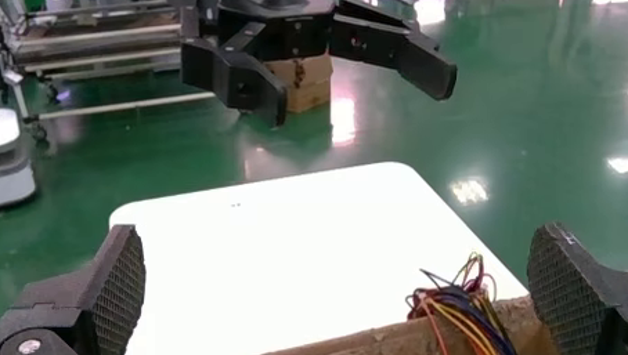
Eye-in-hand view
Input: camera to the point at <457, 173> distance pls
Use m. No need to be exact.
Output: 2.6 m
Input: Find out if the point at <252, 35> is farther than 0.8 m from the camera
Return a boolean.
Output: False
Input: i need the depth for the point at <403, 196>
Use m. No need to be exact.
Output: 1.1 m
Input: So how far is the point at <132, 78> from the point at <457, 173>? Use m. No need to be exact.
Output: 2.2 m
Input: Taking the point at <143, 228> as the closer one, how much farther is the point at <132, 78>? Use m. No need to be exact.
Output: 2.7 m
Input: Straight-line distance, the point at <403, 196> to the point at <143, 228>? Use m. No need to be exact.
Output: 0.5 m
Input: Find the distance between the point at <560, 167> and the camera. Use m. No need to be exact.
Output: 2.6 m
